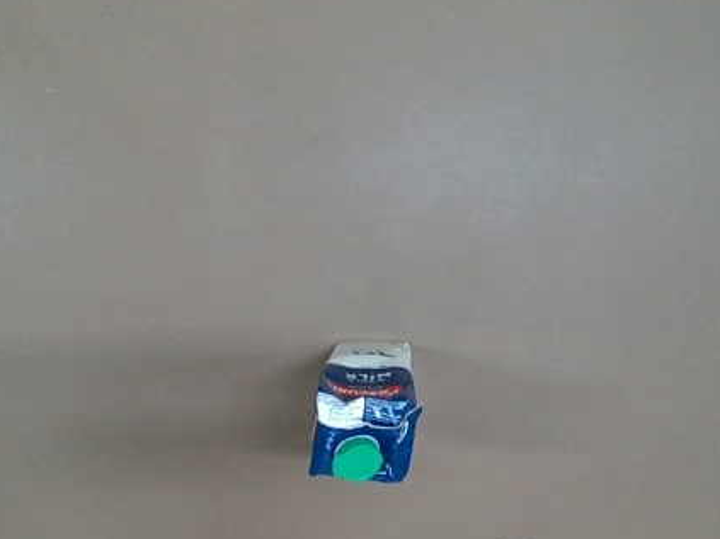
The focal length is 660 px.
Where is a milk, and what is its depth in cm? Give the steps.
Pixel: (366, 415)
Edge pixels: (316, 406), (419, 415)
Size in the image = sqrt((419 - 316)^2 + (415 - 406)^2) = 103 px
Real size: about 7.3 cm
Depth = focal length * real size / size in the image = 660 * 7.3 / 103 = 46.8 cm
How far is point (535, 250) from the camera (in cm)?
62.6
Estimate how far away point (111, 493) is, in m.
0.676
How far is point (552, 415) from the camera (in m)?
0.646
